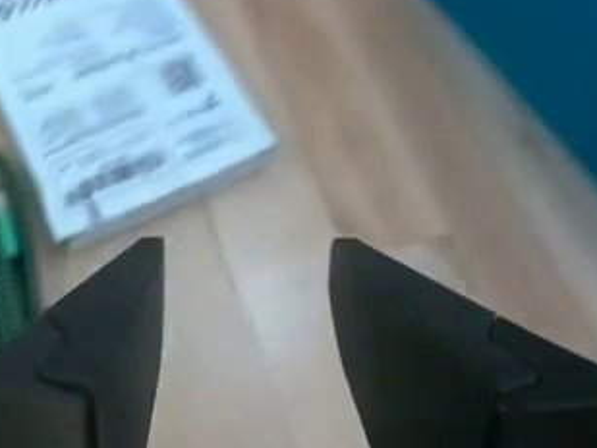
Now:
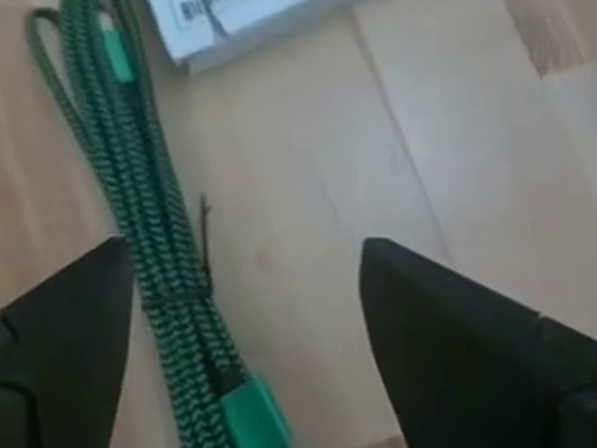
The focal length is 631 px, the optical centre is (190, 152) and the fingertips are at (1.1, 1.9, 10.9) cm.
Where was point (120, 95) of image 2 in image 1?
[6, 267]
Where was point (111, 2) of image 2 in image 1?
[5, 184]
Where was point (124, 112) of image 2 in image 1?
[9, 283]
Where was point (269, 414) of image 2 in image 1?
out of view
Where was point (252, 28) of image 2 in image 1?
[123, 215]
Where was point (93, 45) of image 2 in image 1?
out of view
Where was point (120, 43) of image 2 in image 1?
[11, 219]
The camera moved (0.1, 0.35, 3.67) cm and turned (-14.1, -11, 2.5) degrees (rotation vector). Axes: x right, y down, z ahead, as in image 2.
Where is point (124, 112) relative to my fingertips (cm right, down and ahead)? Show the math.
In image 1: (9, 283)
Lens distortion: small, but the parallax is too slight for a reliable depth
Depth: about 17.4 cm
Right of the camera = (x - centre x) * depth / focal length = (124 - 190) * 17.4 / 631 = -1.8 cm
Down from the camera = (y - centre y) * depth / focal length = (112 - 152) * 17.4 / 631 = -1.1 cm
From the fingertips = (right, down, depth) - fingertips = (-1.8, -1.1, 17.4) - (1.1, 1.9, 10.9) = (-2.9, -3.0, 6.5) cm
Between the fingers? no
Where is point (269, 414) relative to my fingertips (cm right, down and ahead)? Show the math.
In image 1: out of view, so can't triangulate
Depth: about 14.9 cm
Right of the camera = (x - centre x) * depth / focal length = (269 - 190) * 14.9 / 631 = 1.9 cm
Down from the camera = (y - centre y) * depth / focal length = (414 - 152) * 14.9 / 631 = 6.2 cm
From the fingertips = (right, down, depth) - fingertips = (1.9, 6.2, 14.9) - (1.1, 1.9, 10.9) = (0.8, 4.3, 4.0) cm
Between the fingers? no
